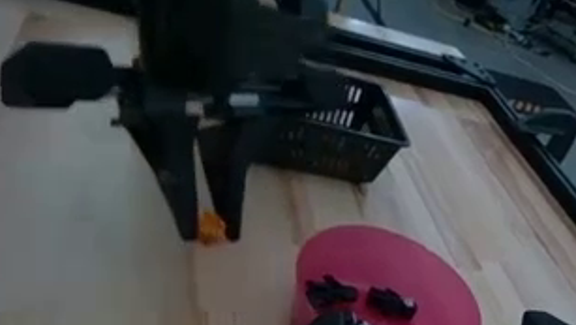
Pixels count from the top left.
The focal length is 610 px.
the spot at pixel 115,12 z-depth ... 67.2 centimetres.
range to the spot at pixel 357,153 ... 50.7 centimetres.
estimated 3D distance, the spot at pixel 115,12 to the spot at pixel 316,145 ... 29.3 centimetres.
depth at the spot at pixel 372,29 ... 86.4 centimetres.
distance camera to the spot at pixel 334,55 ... 74.6 centimetres.
